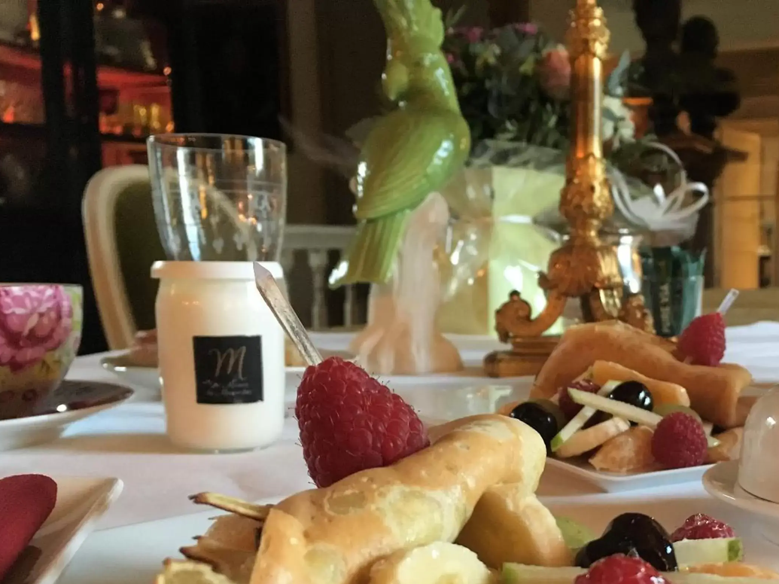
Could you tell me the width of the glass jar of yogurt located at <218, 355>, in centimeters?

5.0 centimeters

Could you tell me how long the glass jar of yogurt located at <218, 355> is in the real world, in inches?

3.1 inches

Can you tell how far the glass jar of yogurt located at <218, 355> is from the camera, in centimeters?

51.7 centimeters

